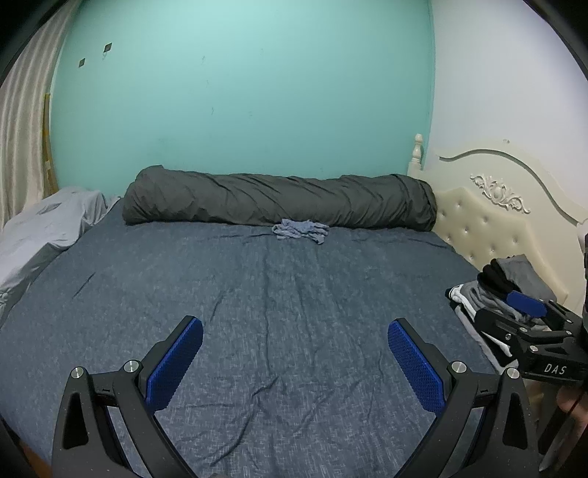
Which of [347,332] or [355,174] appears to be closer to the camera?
[347,332]

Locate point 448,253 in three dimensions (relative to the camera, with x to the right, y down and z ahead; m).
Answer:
(0.762, 0.024, 0.942)

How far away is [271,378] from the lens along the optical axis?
1.409 ft

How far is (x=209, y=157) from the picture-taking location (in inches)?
45.86

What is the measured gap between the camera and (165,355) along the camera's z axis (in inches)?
2.96

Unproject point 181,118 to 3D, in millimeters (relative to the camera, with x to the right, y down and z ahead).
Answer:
(-660, -750, 1028)

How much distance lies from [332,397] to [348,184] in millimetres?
1077

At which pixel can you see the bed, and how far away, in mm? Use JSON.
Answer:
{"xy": [257, 313], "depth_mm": 601}

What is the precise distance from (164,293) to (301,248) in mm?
567

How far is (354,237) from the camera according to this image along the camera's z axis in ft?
3.508

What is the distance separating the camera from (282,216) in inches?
42.33

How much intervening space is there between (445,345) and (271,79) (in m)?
1.443

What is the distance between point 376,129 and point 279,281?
111.4 cm

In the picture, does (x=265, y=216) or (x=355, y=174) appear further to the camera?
(x=355, y=174)

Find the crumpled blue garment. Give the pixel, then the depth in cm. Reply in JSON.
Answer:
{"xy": [301, 231], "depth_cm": 103.2}

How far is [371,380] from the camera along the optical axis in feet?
1.441

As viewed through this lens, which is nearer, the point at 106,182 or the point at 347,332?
the point at 347,332

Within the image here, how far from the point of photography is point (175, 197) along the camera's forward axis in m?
0.953

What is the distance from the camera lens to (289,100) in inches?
42.45
